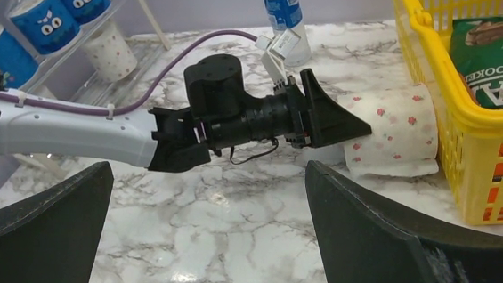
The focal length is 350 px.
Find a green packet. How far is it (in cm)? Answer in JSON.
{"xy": [476, 45], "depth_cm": 52.4}
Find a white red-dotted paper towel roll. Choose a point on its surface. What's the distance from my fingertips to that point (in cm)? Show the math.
Where the fingertips would meet: at (206, 170), depth ~ 14.9 cm
White red-dotted paper towel roll: at (401, 149), depth ~ 45.9 cm
Forward = object depth - fingertip depth = 45.9 - 14.9 = 31.0 cm
Right of the fingertips ~ 24.5 cm
Down from the fingertips ~ 1.4 cm
Straight-line distance = sqrt(forward**2 + right**2 + down**2) = sqrt(31.0**2 + 24.5**2 + 1.4**2) = 39.5 cm
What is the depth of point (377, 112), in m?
0.462
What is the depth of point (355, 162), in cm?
48.4
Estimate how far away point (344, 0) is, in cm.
76.2
